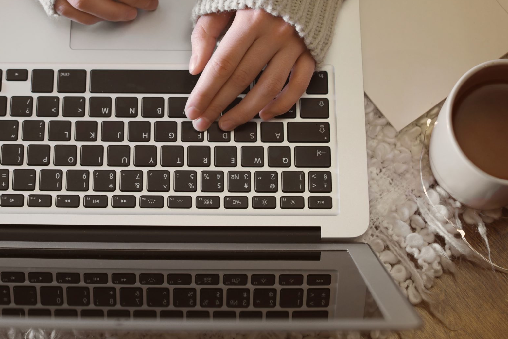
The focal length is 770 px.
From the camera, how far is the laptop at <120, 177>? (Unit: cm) 54.1 cm
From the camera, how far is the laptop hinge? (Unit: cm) 53.5 cm
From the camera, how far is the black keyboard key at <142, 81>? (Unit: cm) 55.6 cm
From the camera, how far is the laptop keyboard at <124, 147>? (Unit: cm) 54.3 cm
